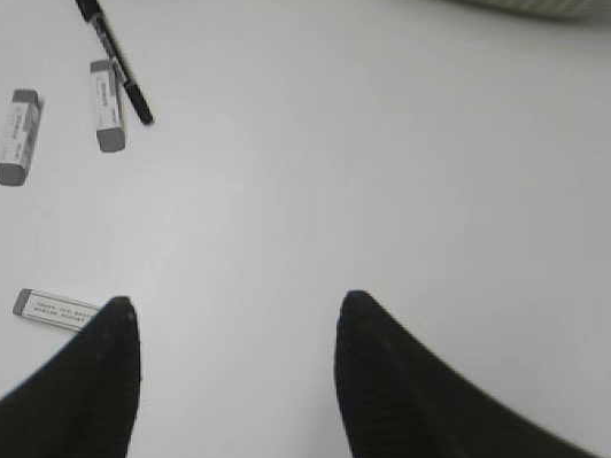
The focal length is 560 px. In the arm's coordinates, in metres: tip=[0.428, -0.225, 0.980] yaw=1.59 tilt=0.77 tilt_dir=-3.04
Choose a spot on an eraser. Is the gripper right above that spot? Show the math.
Eraser: pixel (22, 122)
Where the gripper would land: (260, 388)
Error right in the picture ≈ -0.145 m
Error up in the picture ≈ 0.162 m
Picture right, in the arm's axes = (cos(yaw), sin(yaw)) = (cos(1.59), sin(1.59)) = (-0.019, 1.000)
Picture up, in the arm's axes = (-sin(yaw), cos(yaw)) = (-1.000, -0.019)
Move = error right * picture right + error up * picture up = -0.145 * (-0.019, 1.000) + 0.162 * (-1.000, -0.019) = (-0.159, -0.148) m
Goal = tip + move = (0.428, -0.225) + (-0.159, -0.148) = (0.269, -0.373) m
Length of the move = sqrt((-0.159)^2 + (-0.148)^2) = 0.217 m
Lined up (within 0.02 m)? 0.217 >= 0.02, so no
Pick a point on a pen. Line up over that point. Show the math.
Pen: pixel (91, 12)
Where the gripper would land: (260, 388)
Error right in the picture ≈ -0.112 m
Error up in the picture ≈ 0.254 m
Picture right, in the arm's axes = (cos(yaw), sin(yaw)) = (cos(1.59), sin(1.59)) = (-0.019, 1.000)
Picture up, in the arm's axes = (-sin(yaw), cos(yaw)) = (-1.000, -0.019)
Move = error right * picture right + error up * picture up = -0.112 * (-0.019, 1.000) + 0.254 * (-1.000, -0.019) = (-0.252, -0.117) m
Goal = tip + move = (0.428, -0.225) + (-0.252, -0.117) = (0.176, -0.342) m
Length of the move = sqrt((-0.252)^2 + (-0.117)^2) = 0.278 m
Lined up before moving (within 0.02 m)? 0.278 >= 0.02, so no
